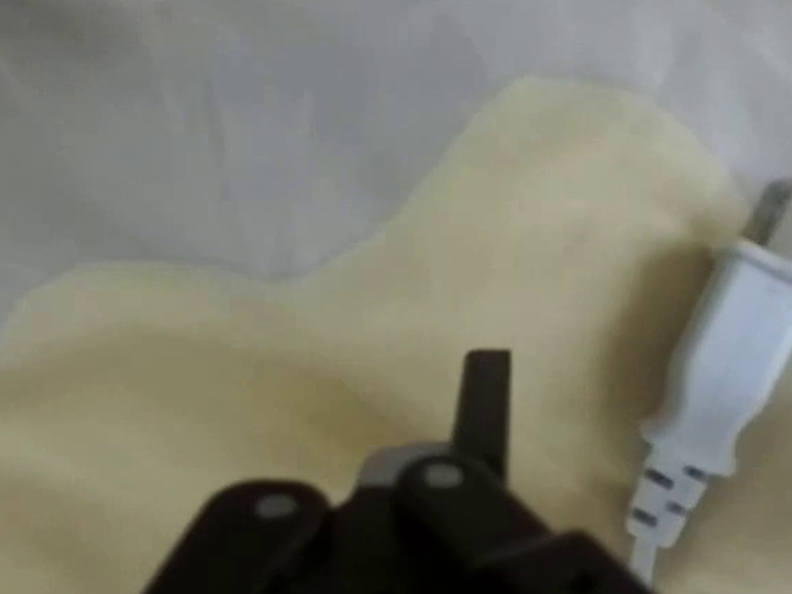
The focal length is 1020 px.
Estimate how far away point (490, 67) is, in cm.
18.5
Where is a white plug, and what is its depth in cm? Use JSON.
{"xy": [741, 349], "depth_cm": 16.6}
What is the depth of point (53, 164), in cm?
19.3
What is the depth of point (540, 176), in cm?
18.4
